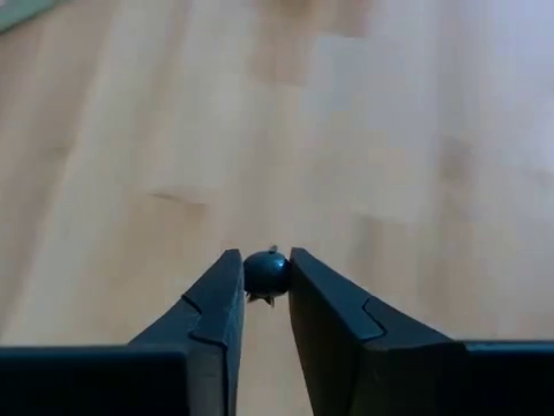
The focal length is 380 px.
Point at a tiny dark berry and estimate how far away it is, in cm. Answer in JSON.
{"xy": [266, 272], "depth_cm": 10.0}
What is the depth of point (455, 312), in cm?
20.9
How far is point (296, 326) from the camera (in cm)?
9.3
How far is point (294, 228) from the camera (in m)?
0.217
